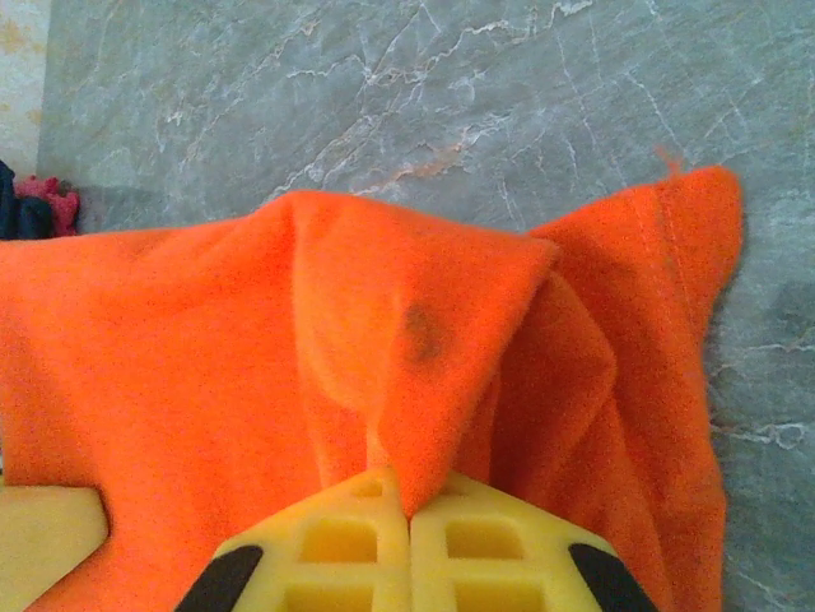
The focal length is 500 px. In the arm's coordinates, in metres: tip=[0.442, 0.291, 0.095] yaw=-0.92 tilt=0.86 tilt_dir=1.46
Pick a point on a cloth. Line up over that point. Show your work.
Cloth: at (46, 190)
Spot straight below the gripper: (490, 463)
Offset right in the picture ≈ -0.417 m
Offset up in the picture ≈ 0.154 m
Picture right, in the arm's axes = (cos(yaw), sin(yaw)) = (cos(-0.92), sin(-0.92)) = (0.606, -0.796)
Picture up, in the arm's axes = (-sin(yaw), cos(yaw)) = (0.796, 0.606)
Move = offset right × picture right + offset up × picture up = -0.417 × (0.606, -0.796) + 0.154 × (0.796, 0.606) = (-0.130, 0.425) m
Target = tip + move = (0.442, 0.291) + (-0.130, 0.425) = (0.312, 0.716) m
Distance to move = √((-0.130)² + 0.425²) = 0.444 m
Already lined up (within 0.02 m)? 0.444 ≥ 0.02, so no
